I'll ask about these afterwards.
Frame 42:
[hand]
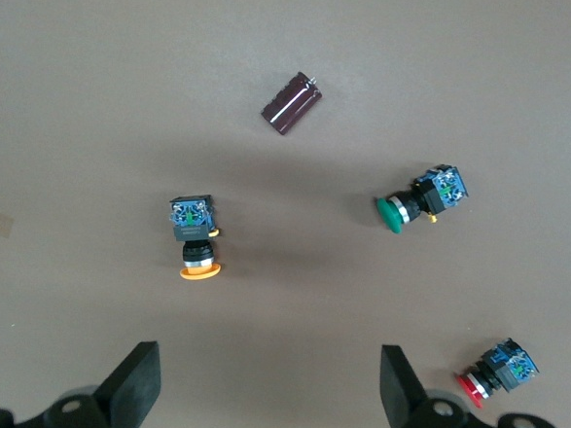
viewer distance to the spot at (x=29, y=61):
348 mm
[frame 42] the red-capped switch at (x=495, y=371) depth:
393 mm
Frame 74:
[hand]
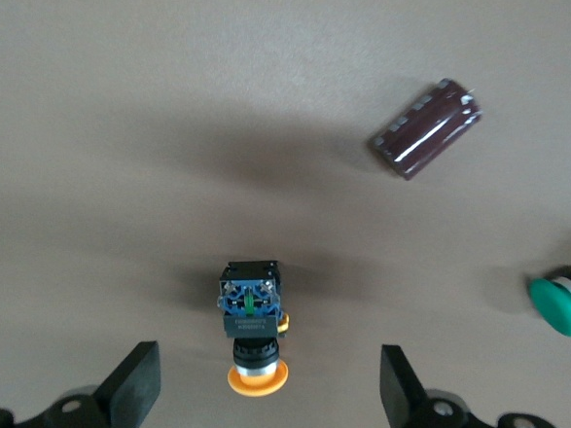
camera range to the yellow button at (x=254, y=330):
225 mm
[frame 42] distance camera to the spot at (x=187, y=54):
345 mm
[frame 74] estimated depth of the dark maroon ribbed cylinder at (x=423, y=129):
193 mm
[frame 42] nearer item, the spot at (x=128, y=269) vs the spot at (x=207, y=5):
the spot at (x=207, y=5)
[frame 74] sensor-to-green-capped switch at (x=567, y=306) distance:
217 mm
